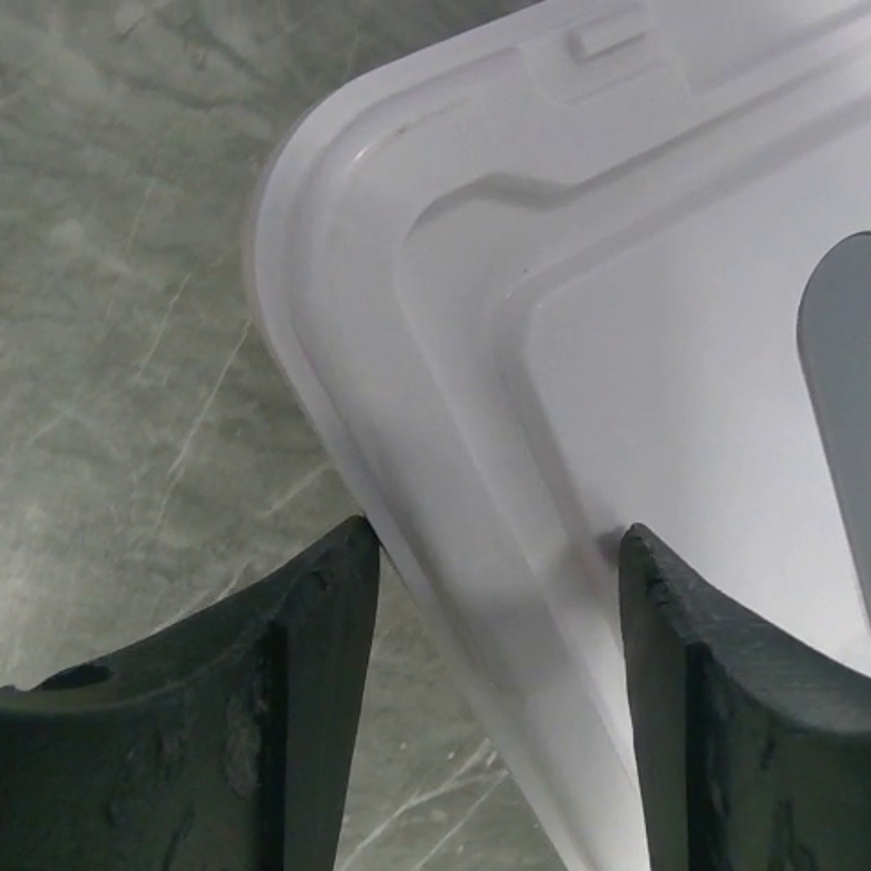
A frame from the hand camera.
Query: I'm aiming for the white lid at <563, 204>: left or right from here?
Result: Right.
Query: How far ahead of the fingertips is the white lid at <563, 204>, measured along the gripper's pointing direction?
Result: ~3.0 cm.
